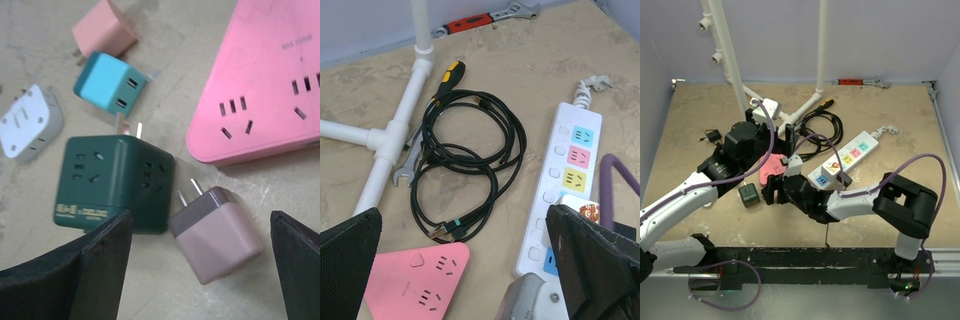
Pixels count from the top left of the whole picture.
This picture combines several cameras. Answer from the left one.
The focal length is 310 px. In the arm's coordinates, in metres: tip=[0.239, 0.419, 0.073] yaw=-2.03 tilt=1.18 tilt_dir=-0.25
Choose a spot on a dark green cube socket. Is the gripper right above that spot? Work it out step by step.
Dark green cube socket: at (113, 182)
Spot straight below the gripper: (220, 231)
Offset right in the image ~ -0.050 m
Offset up in the image ~ 0.026 m
Image right, in the arm's axes = (cos(yaw), sin(yaw)) = (cos(-2.03), sin(-2.03)) = (-0.443, -0.896)
Image up, in the arm's axes = (-sin(yaw), cos(yaw)) = (0.896, -0.443)
Move = offset right * image right + offset up * image up = -0.050 * (-0.443, -0.896) + 0.026 * (0.896, -0.443) = (0.045, 0.033) m
Target = tip + move = (0.239, 0.419) + (0.045, 0.033) = (0.284, 0.452) m
Length of the move = sqrt(0.045**2 + 0.033**2) = 0.056 m
Lined up (within 0.02 m)? 0.056 >= 0.02, so no
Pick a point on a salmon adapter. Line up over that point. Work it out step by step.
Salmon adapter: at (104, 35)
Spot straight below the gripper: (220, 231)
Offset right in the image ~ -0.096 m
Offset up in the image ~ 0.162 m
Image right, in the arm's axes = (cos(yaw), sin(yaw)) = (cos(-2.03), sin(-2.03)) = (-0.443, -0.896)
Image up, in the arm's axes = (-sin(yaw), cos(yaw)) = (0.896, -0.443)
Move = offset right * image right + offset up * image up = -0.096 * (-0.443, -0.896) + 0.162 * (0.896, -0.443) = (0.188, 0.014) m
Target = tip + move = (0.239, 0.419) + (0.188, 0.014) = (0.427, 0.433) m
Length of the move = sqrt(0.188**2 + 0.014**2) = 0.189 m
Lined up before moving (within 0.02 m)? 0.189 >= 0.02, so no
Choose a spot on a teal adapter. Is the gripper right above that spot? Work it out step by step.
Teal adapter: at (110, 85)
Spot straight below the gripper: (220, 231)
Offset right in the image ~ -0.084 m
Offset up in the image ~ 0.114 m
Image right, in the arm's axes = (cos(yaw), sin(yaw)) = (cos(-2.03), sin(-2.03)) = (-0.443, -0.896)
Image up, in the arm's axes = (-sin(yaw), cos(yaw)) = (0.896, -0.443)
Move = offset right * image right + offset up * image up = -0.084 * (-0.443, -0.896) + 0.114 * (0.896, -0.443) = (0.139, 0.025) m
Target = tip + move = (0.239, 0.419) + (0.139, 0.025) = (0.378, 0.444) m
Length of the move = sqrt(0.139**2 + 0.025**2) = 0.141 m
Lined up (within 0.02 m)? 0.141 >= 0.02, so no
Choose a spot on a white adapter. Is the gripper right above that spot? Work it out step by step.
White adapter: at (28, 122)
Spot straight below the gripper: (220, 231)
Offset right in the image ~ -0.190 m
Offset up in the image ~ 0.108 m
Image right, in the arm's axes = (cos(yaw), sin(yaw)) = (cos(-2.03), sin(-2.03)) = (-0.443, -0.896)
Image up, in the arm's axes = (-sin(yaw), cos(yaw)) = (0.896, -0.443)
Move = offset right * image right + offset up * image up = -0.190 * (-0.443, -0.896) + 0.108 * (0.896, -0.443) = (0.181, 0.122) m
Target = tip + move = (0.239, 0.419) + (0.181, 0.122) = (0.420, 0.541) m
Length of the move = sqrt(0.181**2 + 0.122**2) = 0.218 m
Lined up (within 0.02 m)? 0.218 >= 0.02, so no
